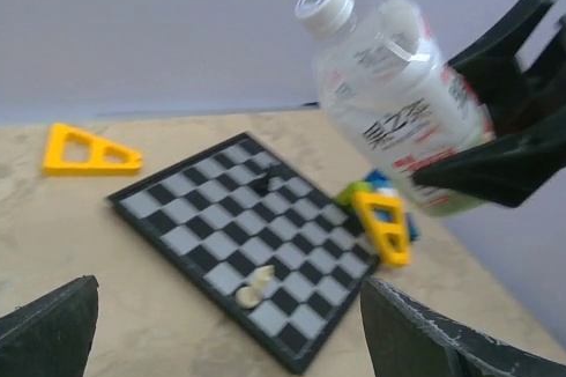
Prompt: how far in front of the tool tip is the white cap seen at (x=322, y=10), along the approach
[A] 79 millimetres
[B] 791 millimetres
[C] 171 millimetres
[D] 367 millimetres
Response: C

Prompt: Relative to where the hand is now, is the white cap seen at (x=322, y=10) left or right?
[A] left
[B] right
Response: B

